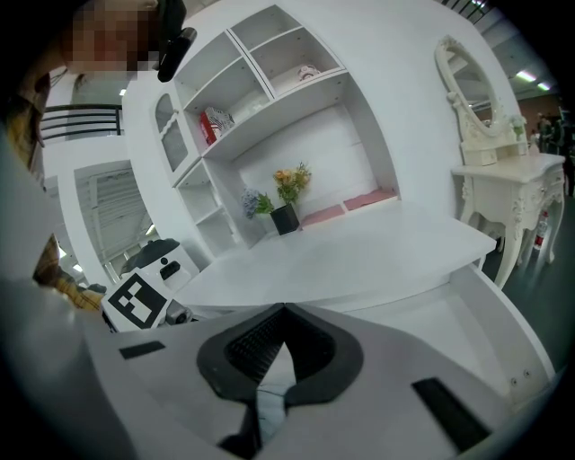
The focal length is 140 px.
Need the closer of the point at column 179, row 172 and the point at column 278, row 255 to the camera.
the point at column 278, row 255
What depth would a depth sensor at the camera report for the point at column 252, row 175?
~73.7 cm
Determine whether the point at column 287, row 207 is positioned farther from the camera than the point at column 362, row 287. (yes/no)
yes
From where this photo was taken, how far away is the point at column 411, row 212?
~29.5 cm
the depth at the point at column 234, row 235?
~91.8 cm
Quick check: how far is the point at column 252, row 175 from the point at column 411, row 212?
~75.3 cm
